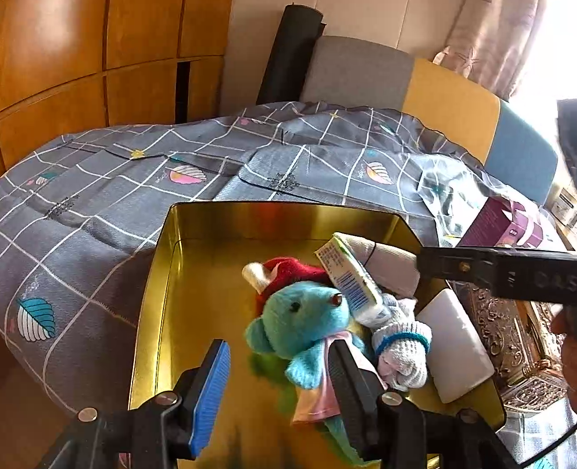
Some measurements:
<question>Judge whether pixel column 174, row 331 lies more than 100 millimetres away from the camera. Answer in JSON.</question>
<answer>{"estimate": true}</answer>
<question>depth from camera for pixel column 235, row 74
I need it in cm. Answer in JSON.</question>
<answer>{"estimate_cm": 125.6}</answer>
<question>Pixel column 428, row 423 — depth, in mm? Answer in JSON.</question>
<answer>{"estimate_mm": 60}</answer>
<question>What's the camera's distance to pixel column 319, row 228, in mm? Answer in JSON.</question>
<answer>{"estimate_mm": 330}</answer>
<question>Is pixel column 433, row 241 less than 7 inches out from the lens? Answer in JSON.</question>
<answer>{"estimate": false}</answer>
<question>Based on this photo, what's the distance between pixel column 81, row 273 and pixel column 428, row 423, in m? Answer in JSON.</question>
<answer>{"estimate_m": 0.326}</answer>
